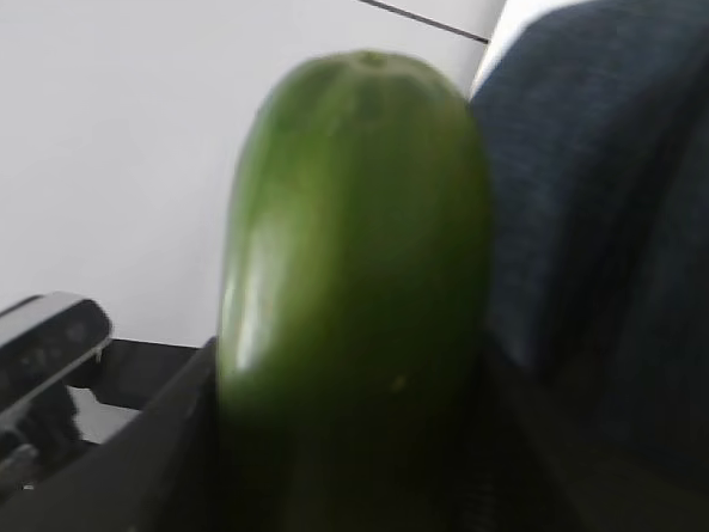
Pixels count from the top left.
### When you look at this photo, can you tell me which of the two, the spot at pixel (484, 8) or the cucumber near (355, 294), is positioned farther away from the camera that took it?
The spot at pixel (484, 8)

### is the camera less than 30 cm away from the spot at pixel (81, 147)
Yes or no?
No

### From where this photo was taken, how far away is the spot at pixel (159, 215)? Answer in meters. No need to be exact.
~0.62 m

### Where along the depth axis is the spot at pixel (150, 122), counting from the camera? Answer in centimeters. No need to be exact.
~58 cm

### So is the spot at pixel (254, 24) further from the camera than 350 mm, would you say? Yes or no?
Yes

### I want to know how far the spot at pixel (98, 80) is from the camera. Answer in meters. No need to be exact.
~0.56 m

